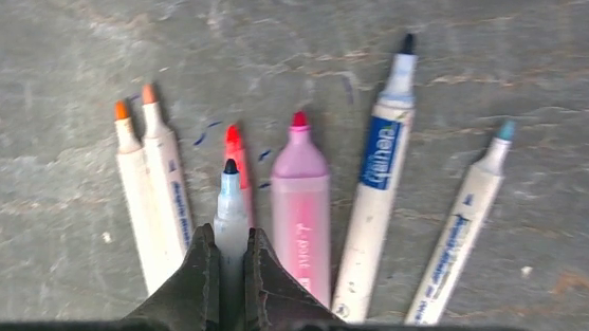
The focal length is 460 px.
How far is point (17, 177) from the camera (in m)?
0.205
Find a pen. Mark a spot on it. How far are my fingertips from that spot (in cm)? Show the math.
Where the fingertips would meet: pixel (236, 237), depth ≈ 15.0 cm
Pen: pixel (393, 109), depth ≈ 17.0 cm
Ahead = object depth − fingertip depth = 17.0 − 15.0 = 2.0 cm
Right of the fingertips ≈ 5.8 cm
Down from the fingertips ≈ -4.5 cm
Straight-line distance = √(ahead² + right² + down²) = √(2.0² + 5.8² + (-4.5)²) = 7.6 cm
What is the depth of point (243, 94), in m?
0.185
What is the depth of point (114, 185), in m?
0.203
